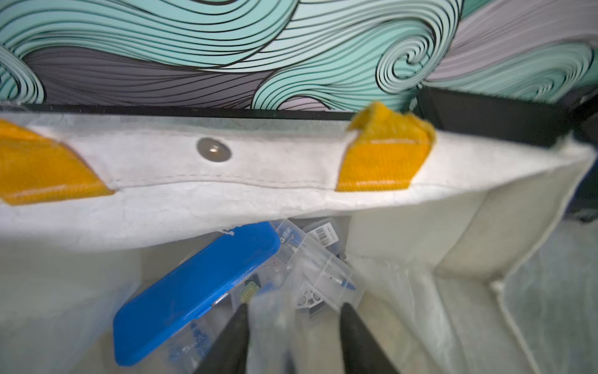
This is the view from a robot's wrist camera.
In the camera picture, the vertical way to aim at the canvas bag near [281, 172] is up.
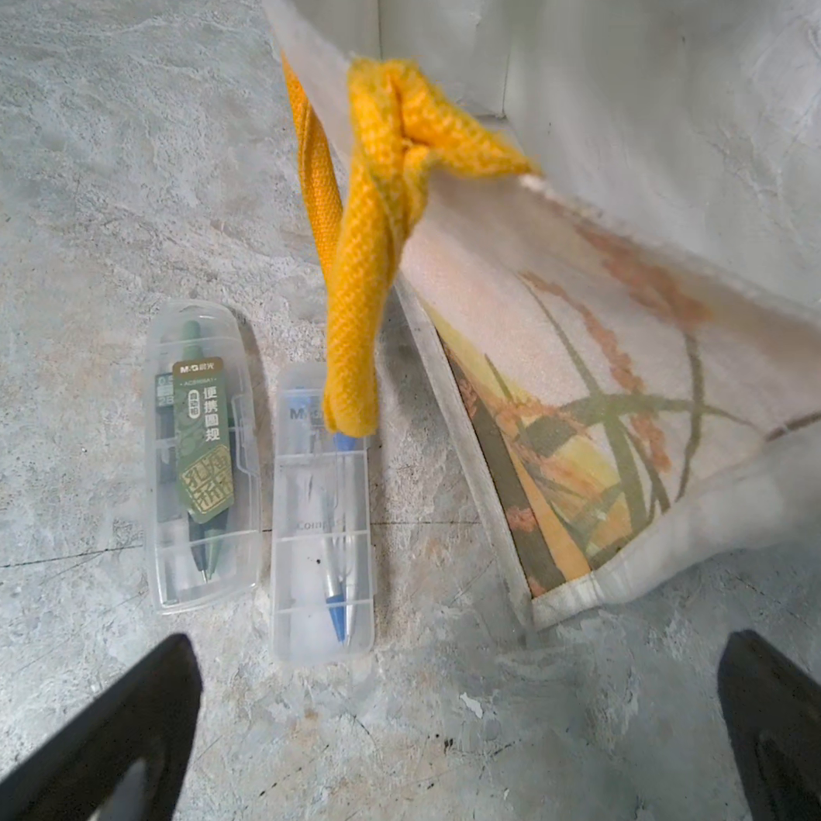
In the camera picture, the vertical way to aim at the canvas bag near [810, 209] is up.
